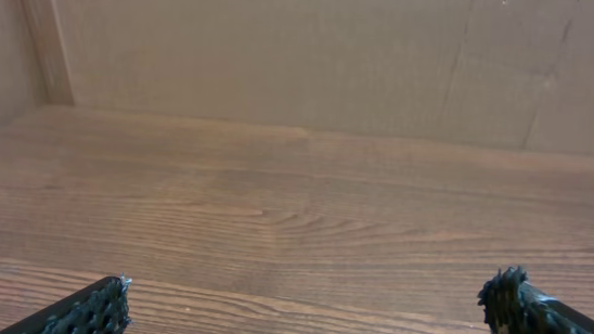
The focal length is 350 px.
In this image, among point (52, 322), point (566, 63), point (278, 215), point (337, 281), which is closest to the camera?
point (52, 322)

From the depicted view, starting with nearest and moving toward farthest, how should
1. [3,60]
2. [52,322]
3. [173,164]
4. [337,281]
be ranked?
[52,322] < [337,281] < [173,164] < [3,60]

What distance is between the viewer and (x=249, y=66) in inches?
23.33

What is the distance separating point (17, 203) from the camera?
1.324ft

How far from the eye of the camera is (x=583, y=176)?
52.1 centimetres

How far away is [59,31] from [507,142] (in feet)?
2.607

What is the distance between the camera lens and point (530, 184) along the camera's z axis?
49.1 centimetres

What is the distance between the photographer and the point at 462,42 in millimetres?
541

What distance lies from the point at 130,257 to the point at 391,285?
0.813ft

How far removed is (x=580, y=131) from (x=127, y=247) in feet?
2.271

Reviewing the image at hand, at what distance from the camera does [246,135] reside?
23.38 inches

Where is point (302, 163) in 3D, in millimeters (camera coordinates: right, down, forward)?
(9, -5, 518)

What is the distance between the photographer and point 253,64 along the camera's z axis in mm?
590

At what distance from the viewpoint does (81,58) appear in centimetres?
62.0

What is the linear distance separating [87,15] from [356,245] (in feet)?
1.882

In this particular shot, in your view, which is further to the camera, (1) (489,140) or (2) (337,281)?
(1) (489,140)

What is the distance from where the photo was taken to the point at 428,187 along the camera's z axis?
0.475 m

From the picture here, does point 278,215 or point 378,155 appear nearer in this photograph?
point 278,215

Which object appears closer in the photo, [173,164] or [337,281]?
[337,281]

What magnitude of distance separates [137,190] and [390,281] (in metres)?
0.316

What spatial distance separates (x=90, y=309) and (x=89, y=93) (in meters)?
0.683

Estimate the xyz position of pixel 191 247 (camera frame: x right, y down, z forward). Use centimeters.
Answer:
(-10.6, 8.1, 35.1)

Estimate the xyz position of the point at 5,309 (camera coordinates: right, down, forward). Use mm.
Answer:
(-234, 115, 280)
